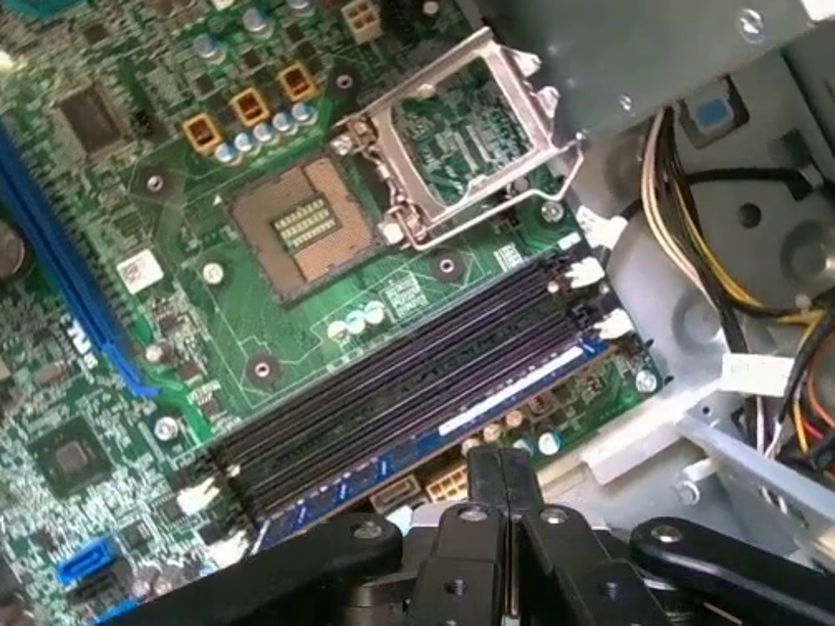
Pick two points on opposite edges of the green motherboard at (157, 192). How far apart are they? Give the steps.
Real span ~ 16.4 cm
Endpoints: (7, 19), (321, 380)
Span in pixels = sqrt((321 - 7)**2 + (380 - 19)**2) = 478 px
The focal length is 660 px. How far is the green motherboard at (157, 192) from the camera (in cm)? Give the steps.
Depth = focal length * real span / span in pixels = 660 * 16.4 / 478 = 22.6 cm
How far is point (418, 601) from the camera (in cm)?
8.5
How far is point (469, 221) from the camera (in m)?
0.224
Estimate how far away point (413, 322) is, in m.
0.234
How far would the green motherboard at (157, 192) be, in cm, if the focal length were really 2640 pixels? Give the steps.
Depth = focal length * real span / span in pixels = 2640 * 16.4 / 478 = 90.6 cm
